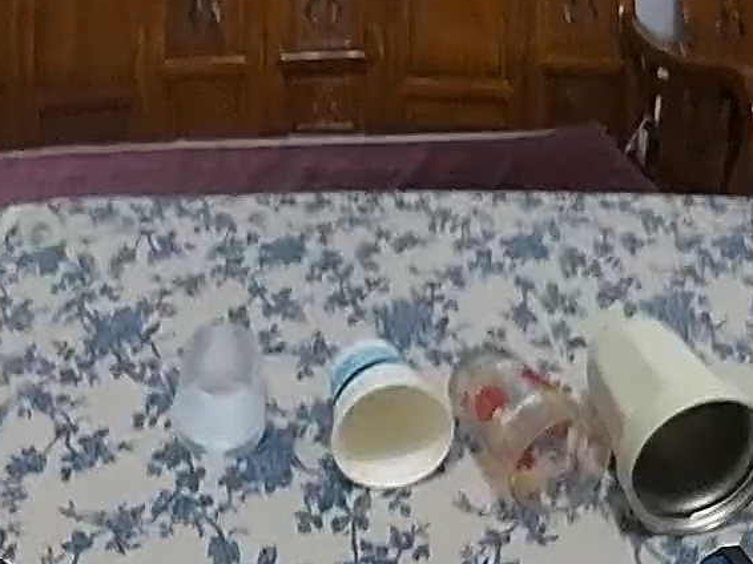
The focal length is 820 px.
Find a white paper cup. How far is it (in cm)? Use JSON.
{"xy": [390, 438], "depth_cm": 47.8}
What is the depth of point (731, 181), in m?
1.031
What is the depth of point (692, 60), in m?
1.135
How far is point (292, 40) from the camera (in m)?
1.472
